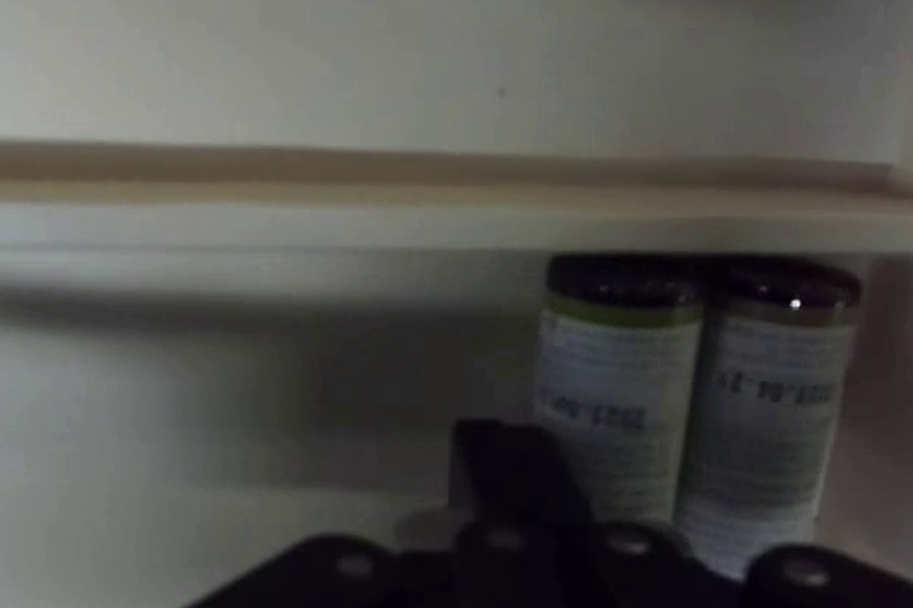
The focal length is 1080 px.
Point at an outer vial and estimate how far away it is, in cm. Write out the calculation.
Pixel: (623, 312)
Edges: (537, 376), (689, 395)
Size in pixels = √((689 − 537)² + (395 − 376)²) = 153 px
Real size ≈ 2.2 cm
Distance = focal length × real size ÷ size in pixels = 1080 × 2.2 ÷ 153 = 15.5 cm
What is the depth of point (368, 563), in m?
0.120
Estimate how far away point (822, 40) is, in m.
0.171
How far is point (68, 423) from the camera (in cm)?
16.4
